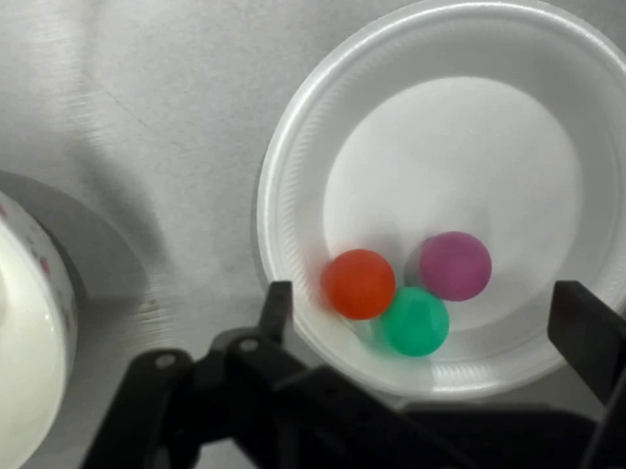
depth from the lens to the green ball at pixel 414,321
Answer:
Roughly 25.5cm.
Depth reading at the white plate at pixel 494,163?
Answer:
Estimated at 27.1cm.
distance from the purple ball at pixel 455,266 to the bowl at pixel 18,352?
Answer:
24.8cm or so.
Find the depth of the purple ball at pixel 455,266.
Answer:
The purple ball at pixel 455,266 sits about 25.1cm away.
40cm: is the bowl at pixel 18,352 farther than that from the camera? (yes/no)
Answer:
No.
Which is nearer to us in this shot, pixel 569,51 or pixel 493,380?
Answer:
Pixel 569,51 is nearer.
